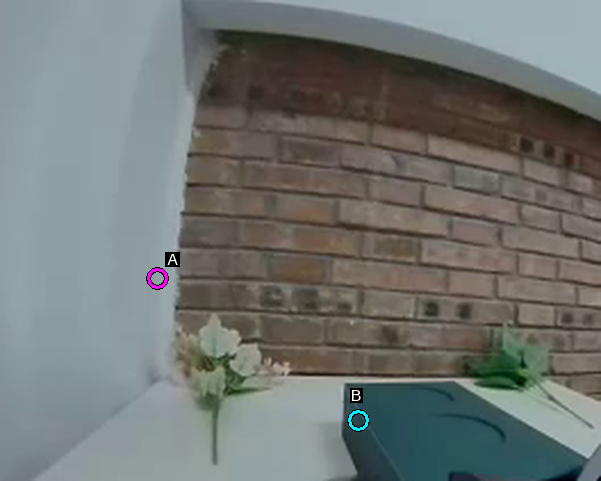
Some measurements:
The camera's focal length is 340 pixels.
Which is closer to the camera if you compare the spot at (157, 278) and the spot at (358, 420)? the spot at (358, 420)
